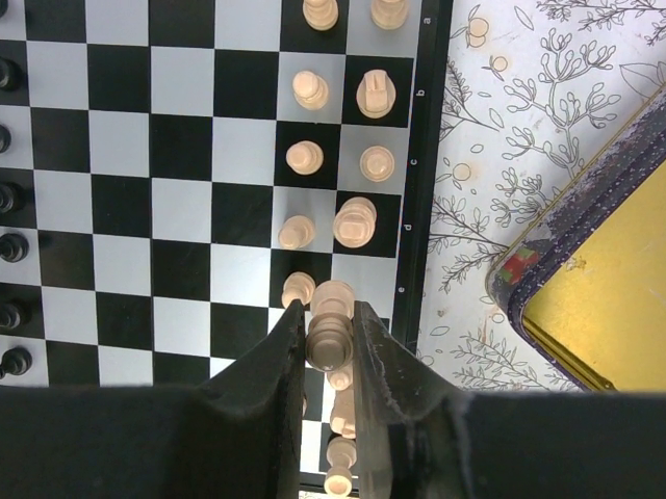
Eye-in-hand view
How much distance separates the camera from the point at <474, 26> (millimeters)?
Its depth is about 218 millimeters.
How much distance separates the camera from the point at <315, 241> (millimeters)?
Its depth is about 227 millimeters.
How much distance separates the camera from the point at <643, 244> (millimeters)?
Its depth is about 224 millimeters.
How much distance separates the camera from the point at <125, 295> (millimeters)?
Its depth is about 242 millimeters.
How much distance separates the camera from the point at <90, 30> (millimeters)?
Its depth is about 220 millimeters.
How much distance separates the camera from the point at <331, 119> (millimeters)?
Its depth is about 216 millimeters.
